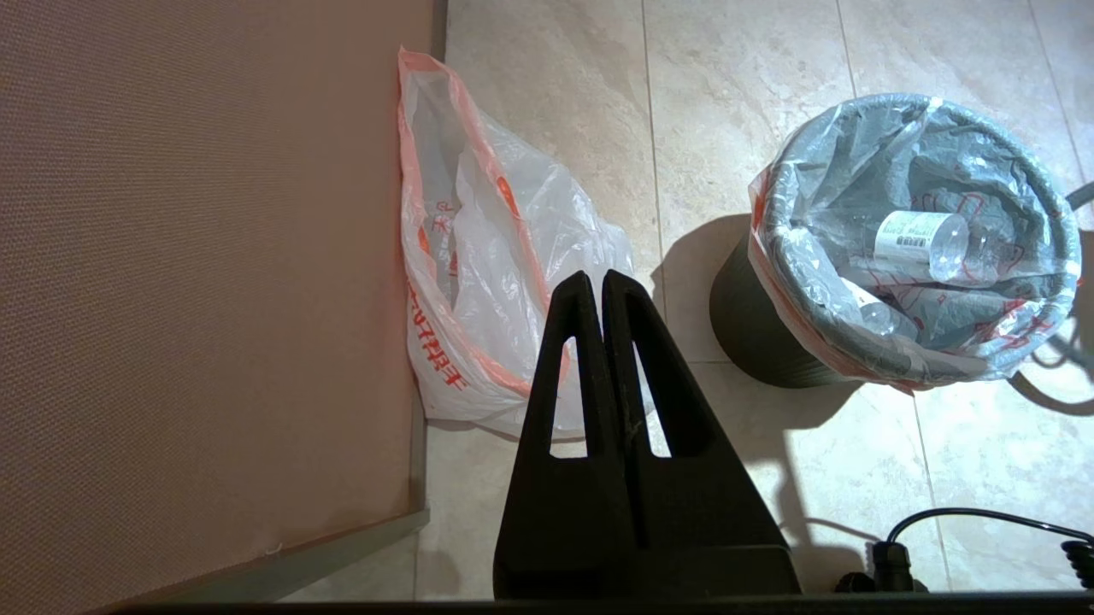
depth at the bin at x=753, y=329	600 mm.
the bin at x=753, y=329 breadth	265 mm.
